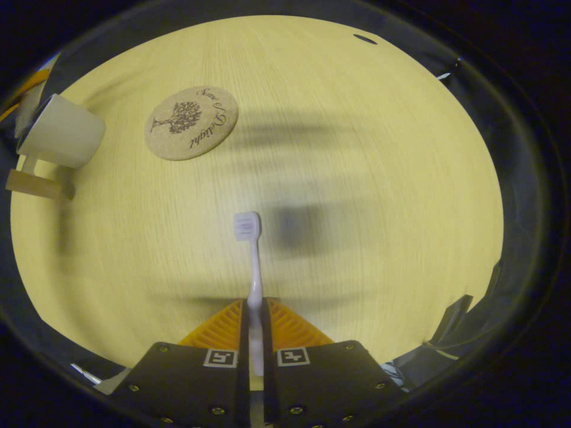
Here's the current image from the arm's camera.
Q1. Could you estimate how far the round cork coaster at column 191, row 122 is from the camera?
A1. Roughly 6.6 inches

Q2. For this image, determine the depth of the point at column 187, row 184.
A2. Roughly 6.4 inches

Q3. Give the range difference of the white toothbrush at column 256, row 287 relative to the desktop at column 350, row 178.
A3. Roughly -1.1 inches

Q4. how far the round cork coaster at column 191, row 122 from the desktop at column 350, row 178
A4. Roughly 6.7 inches

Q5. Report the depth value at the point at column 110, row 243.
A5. Roughly 5.9 inches

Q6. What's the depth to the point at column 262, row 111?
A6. Roughly 6.9 inches

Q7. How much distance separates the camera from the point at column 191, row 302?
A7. Roughly 6.0 inches

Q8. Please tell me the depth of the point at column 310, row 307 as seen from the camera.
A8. Roughly 6.4 inches

